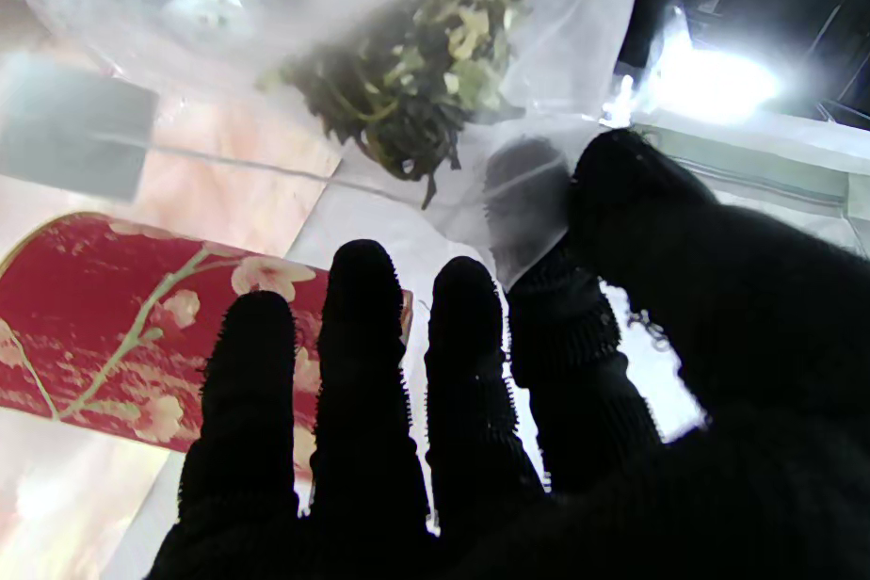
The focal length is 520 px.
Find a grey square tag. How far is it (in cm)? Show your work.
Pixel: (74, 138)
Edge pixels: (60, 188), (89, 69)
Apparent size = sqrt((89 - 60)^2 + (188 - 69)^2) = 122 px
Actual size ≈ 6.1 cm
Depth = focal length * actual size / apparent size = 520 * 6.1 / 122 = 26.0 cm
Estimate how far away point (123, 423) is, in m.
0.23
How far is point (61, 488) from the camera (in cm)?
30.5
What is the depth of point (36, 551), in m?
0.29
